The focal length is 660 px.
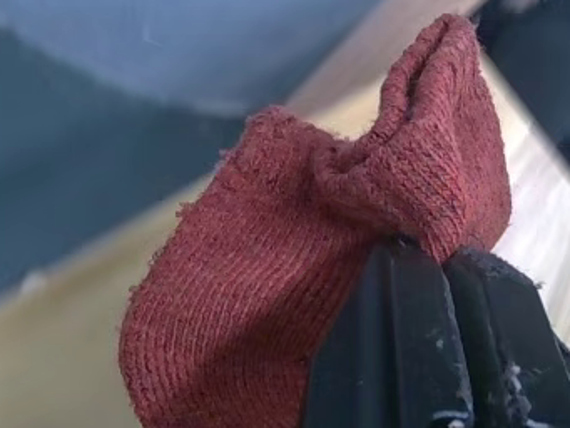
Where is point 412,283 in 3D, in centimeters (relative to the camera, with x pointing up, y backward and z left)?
(-0.8, -7.7, -1.5)

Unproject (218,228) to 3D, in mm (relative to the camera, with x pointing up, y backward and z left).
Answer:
(-2, -114, 11)

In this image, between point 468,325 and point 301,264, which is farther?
point 301,264

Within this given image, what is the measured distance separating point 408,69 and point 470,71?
1.5 cm

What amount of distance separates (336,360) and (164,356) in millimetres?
35

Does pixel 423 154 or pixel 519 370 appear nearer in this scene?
pixel 519 370

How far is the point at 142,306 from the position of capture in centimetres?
10.3

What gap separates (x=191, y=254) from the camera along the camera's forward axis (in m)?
0.111

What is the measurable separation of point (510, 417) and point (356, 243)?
4.9cm

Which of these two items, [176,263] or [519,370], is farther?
[176,263]

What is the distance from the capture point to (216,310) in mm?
103

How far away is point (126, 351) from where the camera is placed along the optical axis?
3.87 inches

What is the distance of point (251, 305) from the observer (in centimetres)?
10.5

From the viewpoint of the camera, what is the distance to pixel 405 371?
0.210ft

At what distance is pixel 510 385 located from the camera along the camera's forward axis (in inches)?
2.50

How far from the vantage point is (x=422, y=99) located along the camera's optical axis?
4.17 inches

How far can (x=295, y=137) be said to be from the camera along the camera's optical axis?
11.9 centimetres

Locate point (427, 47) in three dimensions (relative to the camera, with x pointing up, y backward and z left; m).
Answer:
(0.031, -0.120, -0.026)

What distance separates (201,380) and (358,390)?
0.038 meters
